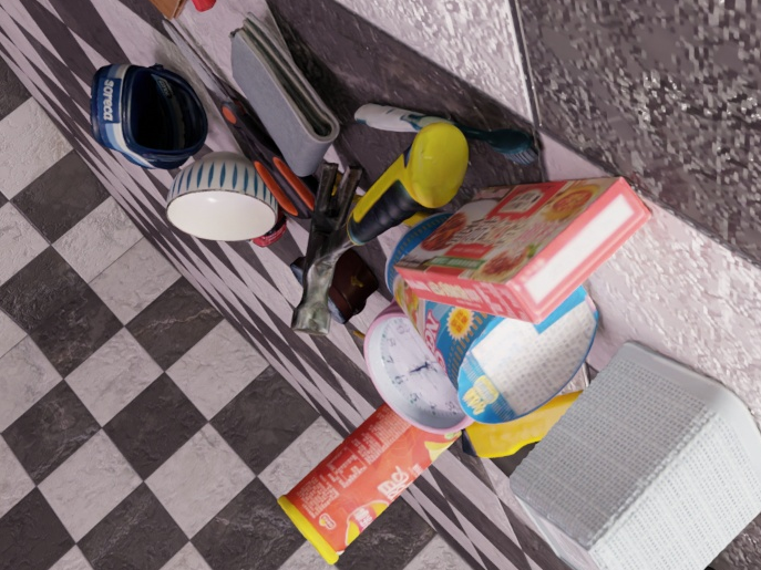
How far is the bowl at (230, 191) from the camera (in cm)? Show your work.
Endpoints: (166, 206), (279, 206)
Real size ≈ 12.0 cm
Size in pixels = 279 − 166 = 113 px
Focal length ≈ 1020 px
Depth = focal length × real size ÷ size in pixels = 1020 × 12.0 ÷ 113 = 108.3 cm
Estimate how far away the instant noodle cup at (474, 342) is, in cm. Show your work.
Endpoints: (428, 216), (544, 406)
Real size ≈ 13.5 cm
Size in pixels = √((544 − 428)² + (406 − 216)²) = 223 px
Depth = focal length × real size ÷ size in pixels = 1020 × 13.5 ÷ 223 = 61.7 cm
